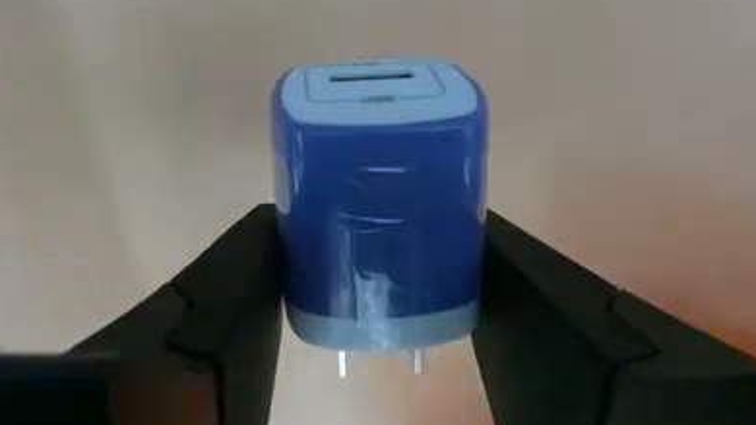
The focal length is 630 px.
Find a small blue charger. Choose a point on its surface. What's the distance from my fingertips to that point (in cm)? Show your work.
Where the fingertips would meet: pixel (370, 234), depth ≈ 11.0 cm
Small blue charger: pixel (377, 119), depth ≈ 8.0 cm
Ahead = object depth - fingertip depth = 8.0 - 11.0 = -3.0 cm
Right of the fingertips ≈ -0.2 cm
Down from the fingertips ≈ -2.0 cm
Distance = √(ahead² + right² + down²) = √((-3.0)² + (-0.2)² + (-2.0)²) = 3.6 cm
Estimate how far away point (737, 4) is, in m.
0.123
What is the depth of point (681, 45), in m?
0.126
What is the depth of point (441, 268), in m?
0.083
